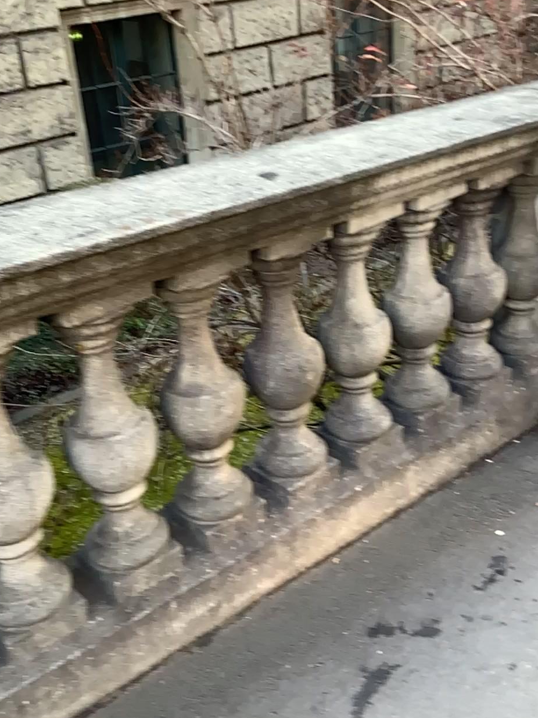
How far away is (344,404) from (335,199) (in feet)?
2.25

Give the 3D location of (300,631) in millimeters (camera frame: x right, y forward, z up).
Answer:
(75, 2211, -639)

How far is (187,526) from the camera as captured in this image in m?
2.17

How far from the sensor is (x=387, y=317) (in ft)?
8.47

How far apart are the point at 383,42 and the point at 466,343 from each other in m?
1.12

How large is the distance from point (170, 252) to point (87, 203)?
0.18 meters

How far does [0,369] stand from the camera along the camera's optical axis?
174cm

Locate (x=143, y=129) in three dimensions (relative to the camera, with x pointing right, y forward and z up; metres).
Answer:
(-0.47, 3.42, 0.86)

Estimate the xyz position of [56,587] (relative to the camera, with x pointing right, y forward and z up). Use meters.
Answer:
(-0.45, 1.97, -0.48)

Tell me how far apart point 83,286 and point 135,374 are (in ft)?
1.64

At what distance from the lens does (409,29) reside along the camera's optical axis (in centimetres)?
283

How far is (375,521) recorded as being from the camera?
2.54 meters

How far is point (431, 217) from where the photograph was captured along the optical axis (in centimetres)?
255

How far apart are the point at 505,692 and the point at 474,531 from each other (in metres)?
0.58

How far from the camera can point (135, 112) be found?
340 cm

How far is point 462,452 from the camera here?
2753 mm

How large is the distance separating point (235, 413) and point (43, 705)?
74 centimetres

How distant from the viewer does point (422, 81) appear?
2920mm
